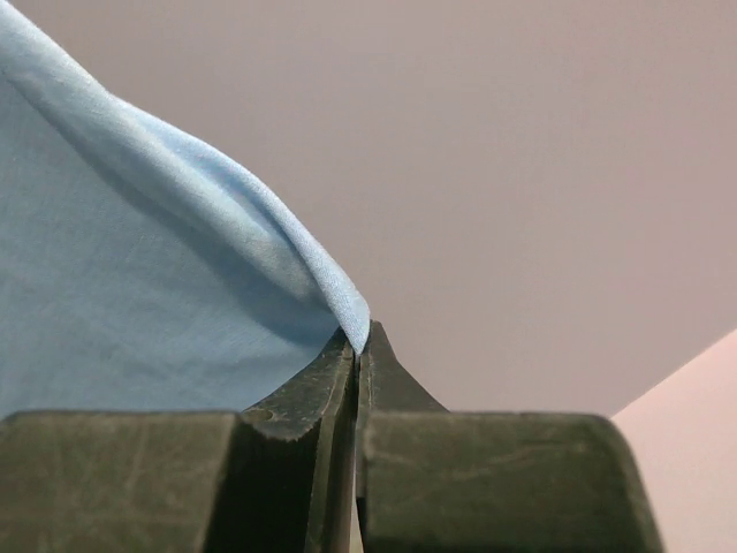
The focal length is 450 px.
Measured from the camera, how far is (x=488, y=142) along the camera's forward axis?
0.340m

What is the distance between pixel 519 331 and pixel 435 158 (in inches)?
8.94

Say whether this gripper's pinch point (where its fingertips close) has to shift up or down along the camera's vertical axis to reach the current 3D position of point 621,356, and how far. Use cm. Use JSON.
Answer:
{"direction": "down", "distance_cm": 7.3}

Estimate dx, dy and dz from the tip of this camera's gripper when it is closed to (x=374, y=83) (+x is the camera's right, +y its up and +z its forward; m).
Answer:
(0.003, 0.150, 0.163)

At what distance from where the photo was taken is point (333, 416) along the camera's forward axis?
7.3 cm

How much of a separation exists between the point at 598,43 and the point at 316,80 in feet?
0.629

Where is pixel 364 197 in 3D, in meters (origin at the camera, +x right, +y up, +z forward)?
(-0.011, 0.064, 0.376)

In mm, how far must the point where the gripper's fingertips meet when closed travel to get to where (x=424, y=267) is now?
286

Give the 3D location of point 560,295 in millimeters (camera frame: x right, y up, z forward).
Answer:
(179, -21, 445)

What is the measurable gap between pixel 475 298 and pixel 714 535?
285mm

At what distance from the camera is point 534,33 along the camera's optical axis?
29.6cm

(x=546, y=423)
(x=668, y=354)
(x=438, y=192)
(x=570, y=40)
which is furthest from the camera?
(x=668, y=354)

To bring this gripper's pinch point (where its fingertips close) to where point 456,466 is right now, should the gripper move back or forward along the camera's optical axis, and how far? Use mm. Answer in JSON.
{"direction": "back", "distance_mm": 118}

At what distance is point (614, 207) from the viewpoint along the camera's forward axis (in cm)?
37.8

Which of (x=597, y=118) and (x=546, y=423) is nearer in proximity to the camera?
(x=546, y=423)

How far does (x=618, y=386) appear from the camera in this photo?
0.534 m

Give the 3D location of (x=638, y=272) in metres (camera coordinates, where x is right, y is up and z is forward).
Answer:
(0.245, 0.002, 0.423)

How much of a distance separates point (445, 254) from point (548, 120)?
14.3 cm

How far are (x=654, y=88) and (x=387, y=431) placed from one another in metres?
0.374

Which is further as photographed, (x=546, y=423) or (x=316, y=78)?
(x=316, y=78)

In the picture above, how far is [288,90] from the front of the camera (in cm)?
31.7

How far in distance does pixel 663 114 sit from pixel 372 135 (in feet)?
0.704

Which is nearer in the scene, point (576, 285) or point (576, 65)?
point (576, 65)

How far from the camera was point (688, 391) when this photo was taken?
0.470 m

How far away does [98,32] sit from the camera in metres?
0.297

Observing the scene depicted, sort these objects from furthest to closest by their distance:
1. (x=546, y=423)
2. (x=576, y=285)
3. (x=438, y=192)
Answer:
(x=576, y=285) → (x=438, y=192) → (x=546, y=423)

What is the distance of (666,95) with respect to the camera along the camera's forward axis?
321 millimetres
